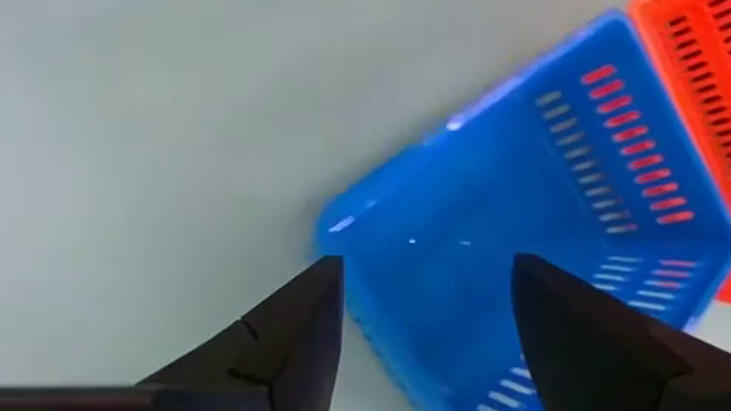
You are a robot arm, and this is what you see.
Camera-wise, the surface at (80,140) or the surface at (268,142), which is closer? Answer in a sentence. I'd say the surface at (80,140).
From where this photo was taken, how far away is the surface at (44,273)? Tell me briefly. Approximately 0.149m.
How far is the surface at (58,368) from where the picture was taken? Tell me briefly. 0.148m or so.
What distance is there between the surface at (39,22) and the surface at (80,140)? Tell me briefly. Approximately 0.038m.
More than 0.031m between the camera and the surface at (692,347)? Yes.
